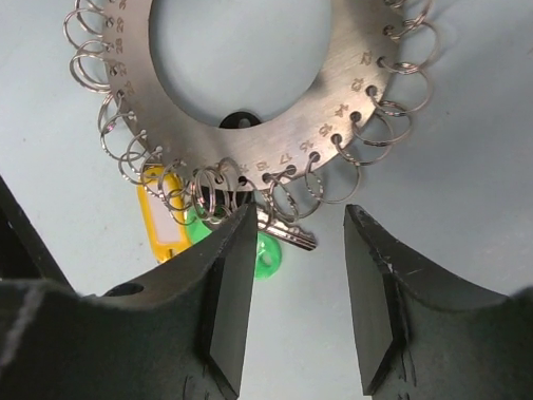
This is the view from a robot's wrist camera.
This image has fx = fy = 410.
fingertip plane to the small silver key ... 12mm
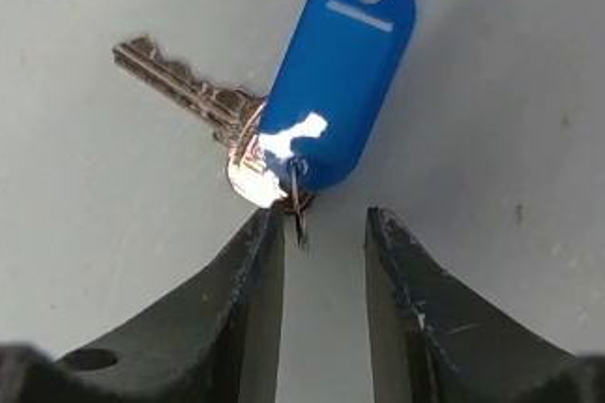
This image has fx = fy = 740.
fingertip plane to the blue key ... 32mm
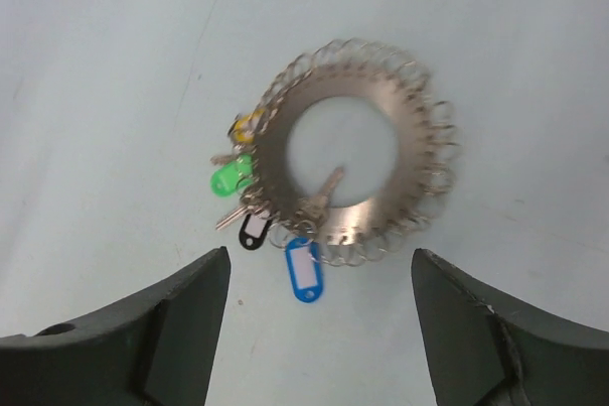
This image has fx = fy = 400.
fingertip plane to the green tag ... 148mm
